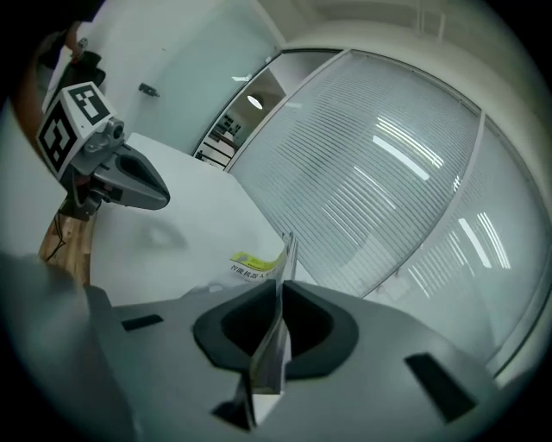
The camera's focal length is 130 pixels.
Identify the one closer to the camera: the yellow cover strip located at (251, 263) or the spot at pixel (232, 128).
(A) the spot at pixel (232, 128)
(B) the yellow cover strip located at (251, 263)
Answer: B
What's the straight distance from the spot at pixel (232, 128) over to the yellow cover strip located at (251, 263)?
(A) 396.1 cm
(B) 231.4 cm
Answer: A
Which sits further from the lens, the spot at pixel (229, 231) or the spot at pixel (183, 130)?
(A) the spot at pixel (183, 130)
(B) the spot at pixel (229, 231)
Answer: A
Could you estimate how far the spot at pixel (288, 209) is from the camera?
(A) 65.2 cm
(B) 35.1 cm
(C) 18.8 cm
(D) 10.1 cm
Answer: A
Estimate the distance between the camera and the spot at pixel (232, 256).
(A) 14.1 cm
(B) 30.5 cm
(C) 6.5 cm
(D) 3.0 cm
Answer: B
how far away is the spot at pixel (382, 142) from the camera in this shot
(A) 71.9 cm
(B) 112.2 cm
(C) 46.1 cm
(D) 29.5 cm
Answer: C
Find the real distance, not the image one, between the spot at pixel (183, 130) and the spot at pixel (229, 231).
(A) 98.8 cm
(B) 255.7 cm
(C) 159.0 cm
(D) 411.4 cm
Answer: C
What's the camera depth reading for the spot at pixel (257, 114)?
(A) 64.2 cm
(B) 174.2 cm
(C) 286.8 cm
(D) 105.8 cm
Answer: C
